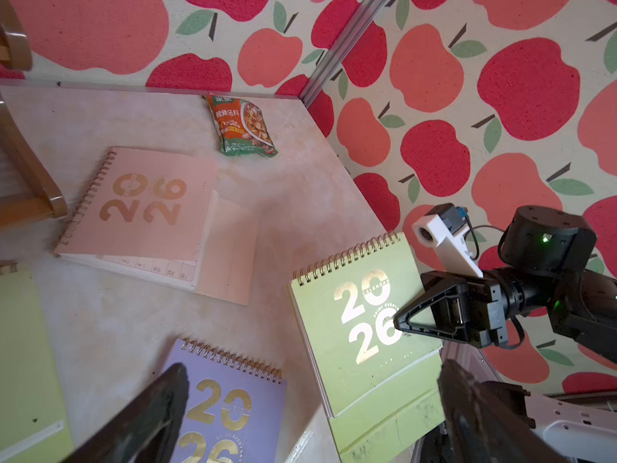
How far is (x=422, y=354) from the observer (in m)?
0.29

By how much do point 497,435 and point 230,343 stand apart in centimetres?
31.5

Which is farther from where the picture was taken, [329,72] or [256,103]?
[329,72]

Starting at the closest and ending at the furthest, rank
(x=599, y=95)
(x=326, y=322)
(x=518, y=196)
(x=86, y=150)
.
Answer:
(x=326, y=322), (x=86, y=150), (x=599, y=95), (x=518, y=196)

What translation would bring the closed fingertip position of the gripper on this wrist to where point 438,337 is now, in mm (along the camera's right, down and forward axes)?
(139, 57, 182)

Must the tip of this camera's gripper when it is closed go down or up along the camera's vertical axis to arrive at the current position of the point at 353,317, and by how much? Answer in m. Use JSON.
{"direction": "down", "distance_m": 0.033}

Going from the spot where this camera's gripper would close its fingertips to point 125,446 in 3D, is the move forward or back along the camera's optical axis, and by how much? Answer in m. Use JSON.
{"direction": "back", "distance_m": 0.030}

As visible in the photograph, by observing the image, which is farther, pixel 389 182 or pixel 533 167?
pixel 389 182

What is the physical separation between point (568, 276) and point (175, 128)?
549 millimetres

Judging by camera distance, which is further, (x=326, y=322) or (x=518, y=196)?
(x=518, y=196)

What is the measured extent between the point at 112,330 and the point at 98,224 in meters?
0.11

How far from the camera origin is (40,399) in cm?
21.5

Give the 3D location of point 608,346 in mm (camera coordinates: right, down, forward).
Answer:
(299, 107, 259)

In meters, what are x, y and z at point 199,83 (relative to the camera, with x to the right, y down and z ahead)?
(-0.218, -0.279, 0.514)

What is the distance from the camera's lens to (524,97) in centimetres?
51.7

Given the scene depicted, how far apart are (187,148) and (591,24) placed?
72.0 centimetres

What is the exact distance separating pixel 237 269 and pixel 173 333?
0.11 metres

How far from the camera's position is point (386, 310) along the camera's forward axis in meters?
0.27

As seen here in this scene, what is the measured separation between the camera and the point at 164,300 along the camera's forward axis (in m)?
0.31

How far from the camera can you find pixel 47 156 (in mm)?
296

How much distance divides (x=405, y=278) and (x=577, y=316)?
0.17 meters

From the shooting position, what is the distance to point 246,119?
49.4 centimetres

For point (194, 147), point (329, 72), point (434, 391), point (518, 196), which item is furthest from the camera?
point (329, 72)

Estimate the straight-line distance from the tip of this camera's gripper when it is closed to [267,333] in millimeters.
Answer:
290

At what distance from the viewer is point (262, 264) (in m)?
0.41

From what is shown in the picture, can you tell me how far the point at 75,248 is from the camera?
0.26m

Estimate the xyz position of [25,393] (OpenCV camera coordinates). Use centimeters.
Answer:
(-22.9, 12.3, 21.1)
